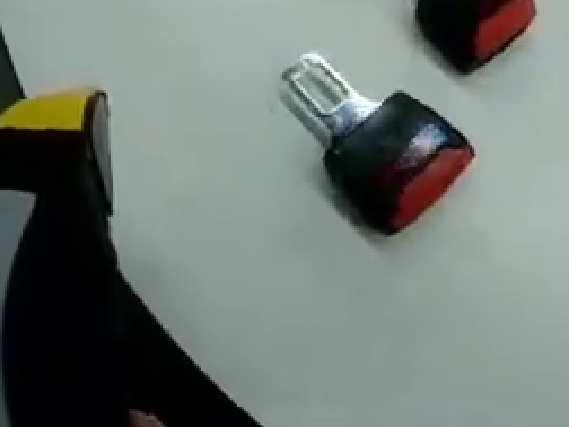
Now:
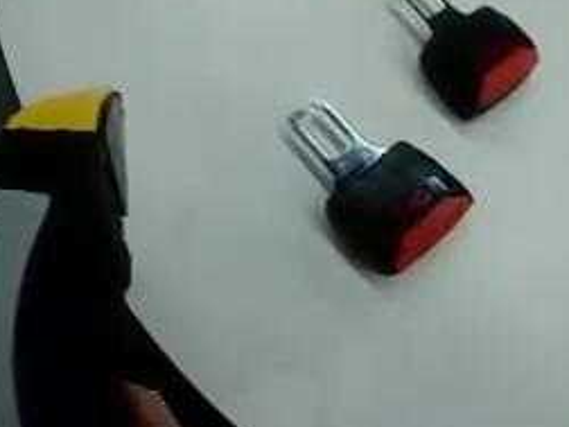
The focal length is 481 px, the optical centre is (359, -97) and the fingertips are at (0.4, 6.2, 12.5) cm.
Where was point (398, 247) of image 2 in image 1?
[397, 204]
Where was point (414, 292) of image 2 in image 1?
[414, 250]
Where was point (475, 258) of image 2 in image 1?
[477, 213]
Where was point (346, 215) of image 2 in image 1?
[344, 172]
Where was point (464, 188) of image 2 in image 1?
[464, 140]
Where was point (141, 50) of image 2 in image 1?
[133, 15]
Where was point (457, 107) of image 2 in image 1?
[454, 59]
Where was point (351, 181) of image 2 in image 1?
[347, 136]
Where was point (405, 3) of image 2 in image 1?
out of view
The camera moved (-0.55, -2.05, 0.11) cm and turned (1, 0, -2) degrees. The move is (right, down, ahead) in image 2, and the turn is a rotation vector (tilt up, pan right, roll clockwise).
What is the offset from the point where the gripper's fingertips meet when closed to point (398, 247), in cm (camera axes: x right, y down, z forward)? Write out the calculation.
Match in image 1: (397, 204)
Lens distortion: too large to triangulate
Depth by eye ~ 16.2 cm
Right of the camera ~ 1.6 cm
Down from the camera ~ 14.3 cm
Offset = (right, down, depth) - fingertips = (1.6, 14.3, 16.2) - (0.4, 6.2, 12.5) = (1.2, 8.1, 3.7) cm
If I closed now, would that point be between the fingertips? no
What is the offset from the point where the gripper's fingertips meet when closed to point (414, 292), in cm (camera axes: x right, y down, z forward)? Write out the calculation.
Match in image 1: (414, 250)
Lens distortion: too large to triangulate
Depth by eye ~ 16.1 cm
Right of the camera ~ 2.4 cm
Down from the camera ~ 17.3 cm
Offset = (right, down, depth) - fingertips = (2.4, 17.3, 16.1) - (0.4, 6.2, 12.5) = (2.0, 11.1, 3.6) cm
If I closed now, would that point be between the fingertips? no
